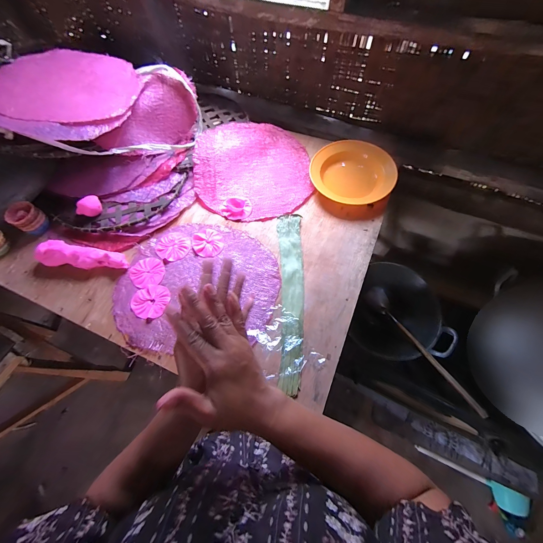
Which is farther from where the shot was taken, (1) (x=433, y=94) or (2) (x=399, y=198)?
(2) (x=399, y=198)

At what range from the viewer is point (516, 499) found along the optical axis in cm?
103.8

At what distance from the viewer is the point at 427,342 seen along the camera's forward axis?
75.1 cm

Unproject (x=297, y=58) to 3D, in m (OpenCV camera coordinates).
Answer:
(0.079, -0.643, 0.780)

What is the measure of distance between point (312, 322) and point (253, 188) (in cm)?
39.9

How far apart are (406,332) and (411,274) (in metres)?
0.18

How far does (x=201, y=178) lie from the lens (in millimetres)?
696

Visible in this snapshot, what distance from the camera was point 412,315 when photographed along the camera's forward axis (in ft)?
2.59

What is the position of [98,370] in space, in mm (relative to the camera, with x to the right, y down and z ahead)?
(-758, 432, 1130)

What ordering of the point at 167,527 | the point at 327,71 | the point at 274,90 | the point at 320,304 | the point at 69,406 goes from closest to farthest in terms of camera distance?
the point at 167,527
the point at 320,304
the point at 327,71
the point at 274,90
the point at 69,406

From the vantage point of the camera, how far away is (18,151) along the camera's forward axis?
0.59 metres

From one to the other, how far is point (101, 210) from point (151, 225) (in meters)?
0.14

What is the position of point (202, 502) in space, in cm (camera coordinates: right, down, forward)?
(-7.0, 23.7, 26.4)

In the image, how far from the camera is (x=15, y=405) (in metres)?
1.27

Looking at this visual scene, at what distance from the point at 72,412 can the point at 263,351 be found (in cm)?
138.2

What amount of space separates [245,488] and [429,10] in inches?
37.86

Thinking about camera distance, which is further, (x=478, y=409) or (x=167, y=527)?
(x=478, y=409)

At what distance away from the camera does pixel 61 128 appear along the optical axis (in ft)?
1.87

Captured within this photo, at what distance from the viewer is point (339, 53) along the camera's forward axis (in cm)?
71.9

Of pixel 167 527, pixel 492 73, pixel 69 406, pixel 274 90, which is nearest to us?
pixel 167 527

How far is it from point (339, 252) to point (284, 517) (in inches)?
19.22

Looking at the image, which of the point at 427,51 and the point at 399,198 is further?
the point at 399,198

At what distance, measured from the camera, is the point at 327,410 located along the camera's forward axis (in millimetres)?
887
